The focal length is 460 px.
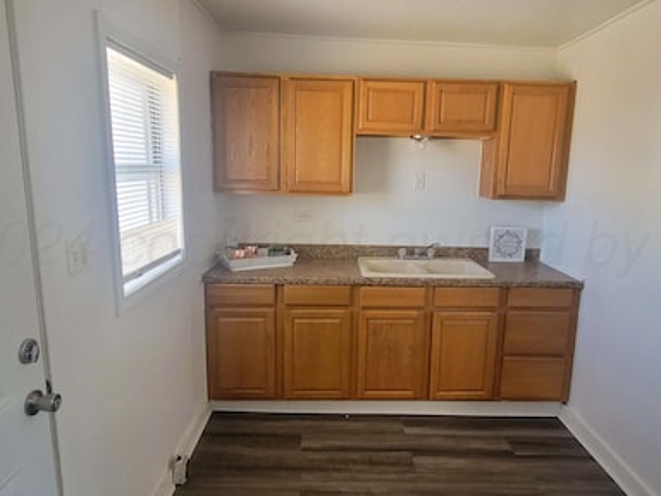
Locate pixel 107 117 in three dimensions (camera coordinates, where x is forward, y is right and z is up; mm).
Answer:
(1591, -754, 442)

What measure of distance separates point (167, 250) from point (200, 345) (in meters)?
0.75

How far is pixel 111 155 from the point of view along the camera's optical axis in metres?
1.62

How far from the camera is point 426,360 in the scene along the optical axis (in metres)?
2.87

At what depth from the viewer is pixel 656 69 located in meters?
2.07

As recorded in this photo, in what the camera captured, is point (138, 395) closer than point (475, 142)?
Yes

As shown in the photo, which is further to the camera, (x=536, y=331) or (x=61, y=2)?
(x=536, y=331)

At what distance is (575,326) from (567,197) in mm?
845

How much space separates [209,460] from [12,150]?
197cm

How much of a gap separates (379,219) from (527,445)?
1.74 m

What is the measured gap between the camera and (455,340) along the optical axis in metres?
2.84

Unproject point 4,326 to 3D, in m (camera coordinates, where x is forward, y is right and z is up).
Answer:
(1.08, -0.74, -0.18)

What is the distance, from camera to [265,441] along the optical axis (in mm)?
2686

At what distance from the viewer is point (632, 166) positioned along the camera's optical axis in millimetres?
2246

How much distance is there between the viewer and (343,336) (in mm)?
2855

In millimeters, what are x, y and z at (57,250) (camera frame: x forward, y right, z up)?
(1320, -763, -8)

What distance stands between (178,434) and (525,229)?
261 centimetres

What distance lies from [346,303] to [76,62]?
189cm

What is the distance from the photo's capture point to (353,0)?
2386mm

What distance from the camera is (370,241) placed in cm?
337

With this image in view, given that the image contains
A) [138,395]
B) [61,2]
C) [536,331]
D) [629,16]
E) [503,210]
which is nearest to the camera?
[61,2]

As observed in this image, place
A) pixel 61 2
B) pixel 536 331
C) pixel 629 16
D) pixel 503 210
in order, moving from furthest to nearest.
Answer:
pixel 503 210 → pixel 536 331 → pixel 629 16 → pixel 61 2

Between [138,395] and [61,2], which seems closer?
[61,2]
